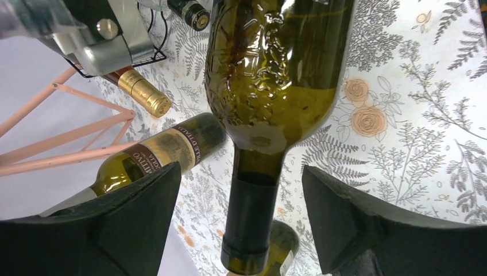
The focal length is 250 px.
Q1. If the left and right halves of the photo were swapped, would the part of the floral cloth located at (399, 140) end up in the right half?
A. yes
B. no
A1. B

Q2. Moving the floral cloth located at (399, 140) which way, left or right, would make it more off-centre in the picture?
A. left
B. right
A2. B

